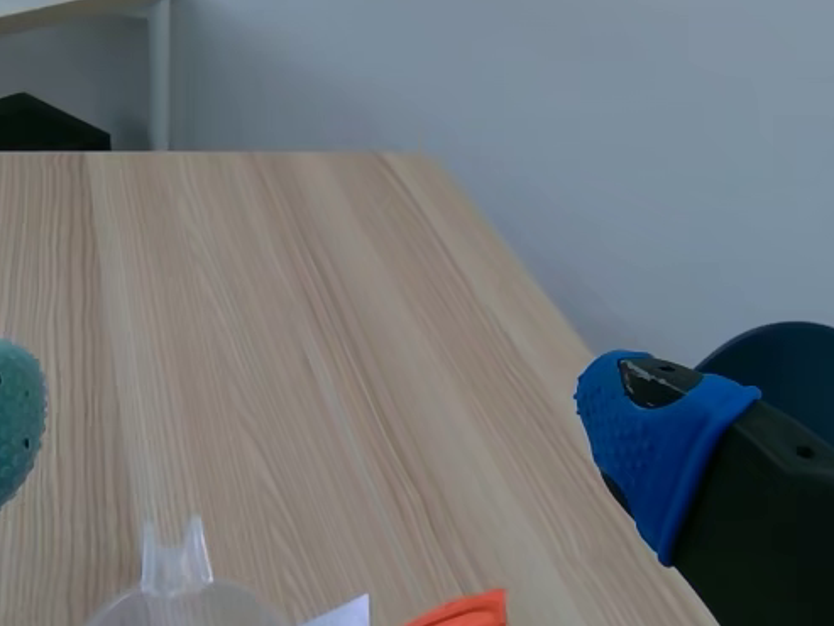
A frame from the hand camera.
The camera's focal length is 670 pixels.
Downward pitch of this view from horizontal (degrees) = 38 deg
